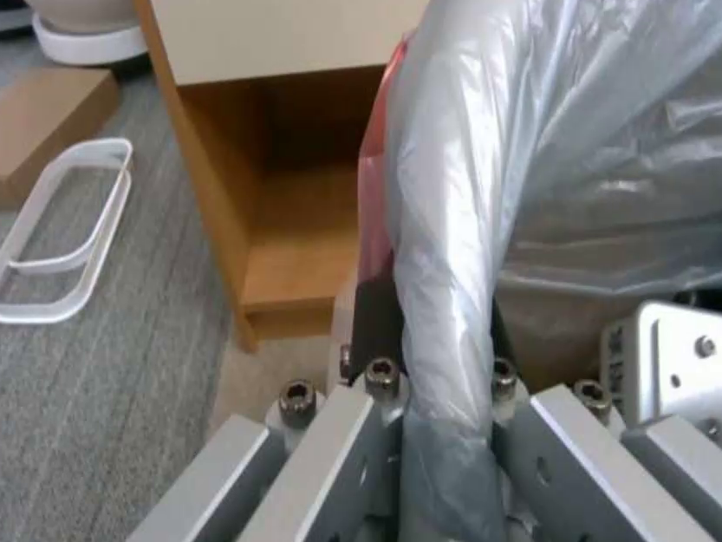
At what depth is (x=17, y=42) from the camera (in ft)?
3.69

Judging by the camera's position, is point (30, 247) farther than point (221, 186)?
Yes

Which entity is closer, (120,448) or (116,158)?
(120,448)

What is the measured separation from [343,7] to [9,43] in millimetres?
1241

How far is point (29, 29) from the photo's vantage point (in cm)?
113.0

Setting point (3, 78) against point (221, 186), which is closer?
point (221, 186)

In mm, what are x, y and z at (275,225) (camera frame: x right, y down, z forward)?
(-114, -45, 570)

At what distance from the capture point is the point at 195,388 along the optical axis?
1.734ft

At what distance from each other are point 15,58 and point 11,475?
94.0cm

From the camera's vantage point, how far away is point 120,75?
0.97m

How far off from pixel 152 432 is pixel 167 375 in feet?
0.19

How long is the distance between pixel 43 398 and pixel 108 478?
0.14 metres

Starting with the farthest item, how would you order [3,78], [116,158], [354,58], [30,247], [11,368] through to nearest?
1. [3,78]
2. [116,158]
3. [30,247]
4. [11,368]
5. [354,58]

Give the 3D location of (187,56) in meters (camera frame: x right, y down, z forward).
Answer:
(-0.138, -0.128, 0.339)

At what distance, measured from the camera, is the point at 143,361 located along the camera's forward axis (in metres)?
0.56

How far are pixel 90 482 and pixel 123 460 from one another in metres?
0.04

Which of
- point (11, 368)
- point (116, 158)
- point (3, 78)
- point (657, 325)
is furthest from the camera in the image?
point (3, 78)

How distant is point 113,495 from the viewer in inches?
18.26

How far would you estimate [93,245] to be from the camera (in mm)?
670

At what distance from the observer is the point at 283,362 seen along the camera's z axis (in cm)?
53.4

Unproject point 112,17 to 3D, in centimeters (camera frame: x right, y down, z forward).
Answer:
(-51.0, -39.1, 87.6)

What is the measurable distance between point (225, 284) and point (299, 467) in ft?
1.40

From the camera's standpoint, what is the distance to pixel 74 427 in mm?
513
